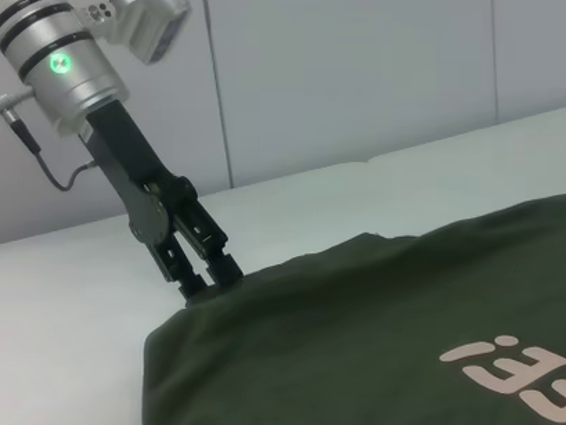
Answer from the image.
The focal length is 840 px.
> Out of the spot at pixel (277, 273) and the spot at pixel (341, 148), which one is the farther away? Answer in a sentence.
Between the spot at pixel (341, 148) and the spot at pixel (277, 273), the one that lies farther from the camera is the spot at pixel (341, 148).
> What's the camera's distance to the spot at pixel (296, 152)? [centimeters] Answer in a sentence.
By my estimate, the spot at pixel (296, 152) is 100.8 centimeters from the camera.
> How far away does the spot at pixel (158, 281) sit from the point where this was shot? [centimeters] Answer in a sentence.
The z-distance from the camera to the spot at pixel (158, 281) is 68.9 centimeters.
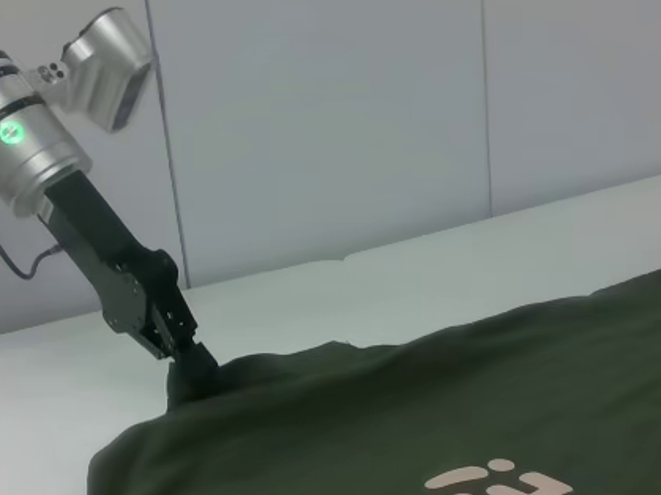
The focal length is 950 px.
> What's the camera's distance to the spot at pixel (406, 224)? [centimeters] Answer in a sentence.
By my estimate, the spot at pixel (406, 224) is 109.1 centimeters from the camera.
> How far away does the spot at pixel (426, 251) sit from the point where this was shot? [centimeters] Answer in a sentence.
The z-distance from the camera to the spot at pixel (426, 251) is 98.7 centimeters.
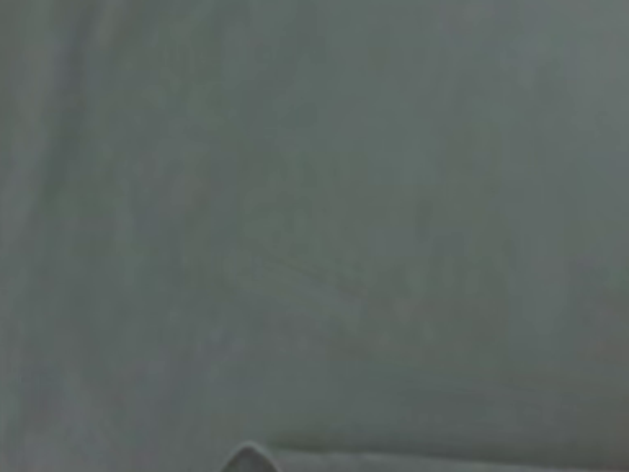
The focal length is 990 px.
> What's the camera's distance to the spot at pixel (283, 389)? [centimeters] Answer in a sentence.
By my estimate, the spot at pixel (283, 389) is 25.8 centimeters from the camera.
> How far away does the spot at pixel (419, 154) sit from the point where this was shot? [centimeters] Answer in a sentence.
The z-distance from the camera to the spot at pixel (419, 154) is 29.5 centimeters.
